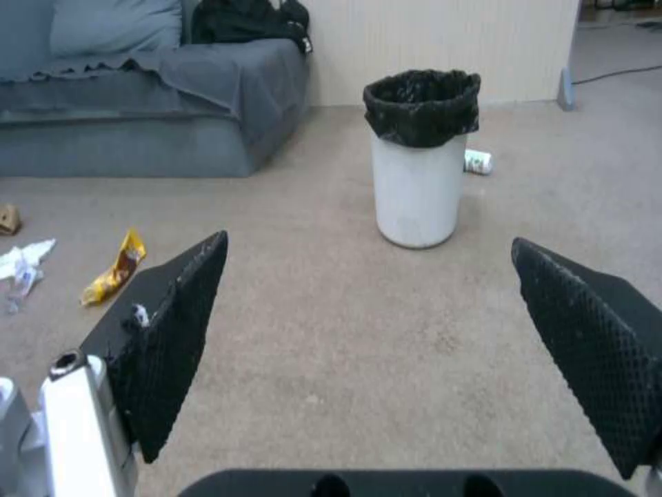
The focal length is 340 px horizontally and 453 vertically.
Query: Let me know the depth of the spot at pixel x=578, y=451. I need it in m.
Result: Approx. 0.434 meters.
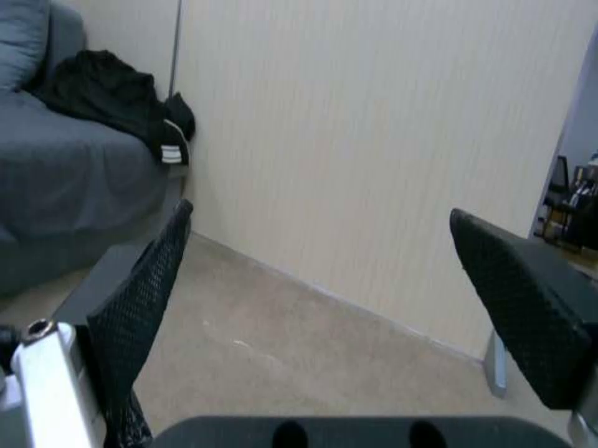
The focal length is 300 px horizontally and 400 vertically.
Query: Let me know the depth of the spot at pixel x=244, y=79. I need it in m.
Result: Approx. 1.101 meters.
